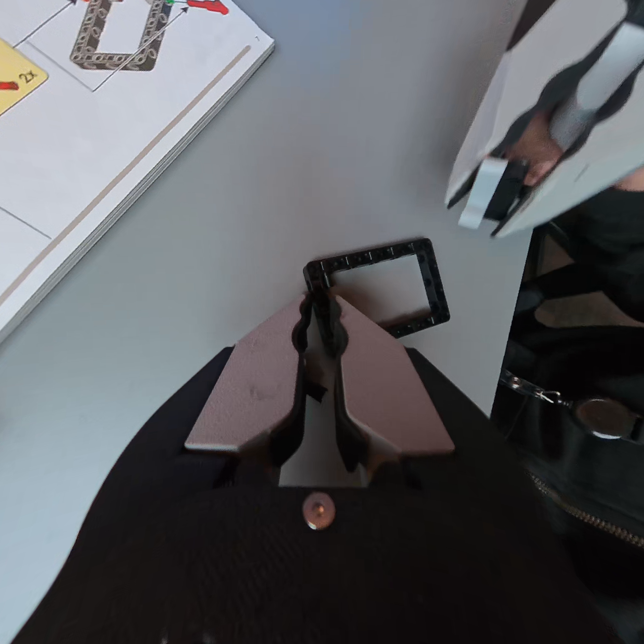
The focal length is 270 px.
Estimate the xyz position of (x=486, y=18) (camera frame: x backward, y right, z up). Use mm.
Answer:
(-214, 130, 240)

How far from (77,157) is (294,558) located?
16.8 centimetres

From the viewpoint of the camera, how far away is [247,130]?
14.8 cm

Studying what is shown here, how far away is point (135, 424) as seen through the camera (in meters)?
0.12

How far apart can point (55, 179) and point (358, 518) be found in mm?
167

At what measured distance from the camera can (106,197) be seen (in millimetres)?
120

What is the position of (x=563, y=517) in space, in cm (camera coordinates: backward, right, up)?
(-18.9, 16.9, -13.7)

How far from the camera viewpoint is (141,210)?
0.13 meters

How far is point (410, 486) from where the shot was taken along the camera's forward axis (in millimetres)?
60

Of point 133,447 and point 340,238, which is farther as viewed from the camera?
point 340,238

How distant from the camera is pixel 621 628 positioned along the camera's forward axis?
0.15 meters

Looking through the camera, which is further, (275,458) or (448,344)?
(448,344)

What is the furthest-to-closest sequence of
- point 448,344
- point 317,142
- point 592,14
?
point 448,344
point 317,142
point 592,14

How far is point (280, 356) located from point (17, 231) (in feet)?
0.40

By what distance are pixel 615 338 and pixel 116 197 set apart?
0.38m

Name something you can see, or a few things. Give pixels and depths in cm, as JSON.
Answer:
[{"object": "grey table", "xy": [244, 209], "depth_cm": 14.5}, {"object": "connector", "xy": [486, 184], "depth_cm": 10.2}, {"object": "open instruction booklet", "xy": [104, 139], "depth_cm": 12.2}, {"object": "watch", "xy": [599, 418], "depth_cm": 19.4}]

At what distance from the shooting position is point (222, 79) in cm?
14.0

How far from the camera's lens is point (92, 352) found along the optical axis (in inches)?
4.71
